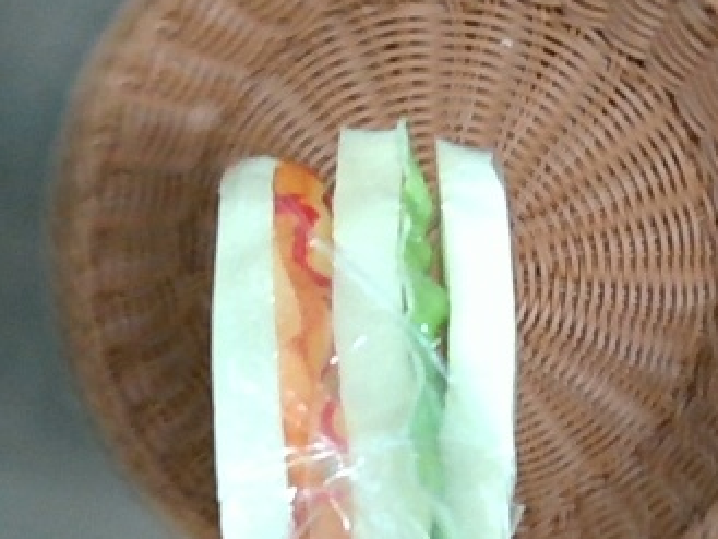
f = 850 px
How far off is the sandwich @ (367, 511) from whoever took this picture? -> 11.0 cm.
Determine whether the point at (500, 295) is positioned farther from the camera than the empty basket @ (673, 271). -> No.
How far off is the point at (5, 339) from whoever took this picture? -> 40.5 cm.
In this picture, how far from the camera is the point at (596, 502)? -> 33.6 cm.
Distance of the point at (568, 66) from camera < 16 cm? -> No.
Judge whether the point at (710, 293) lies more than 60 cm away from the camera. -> No.
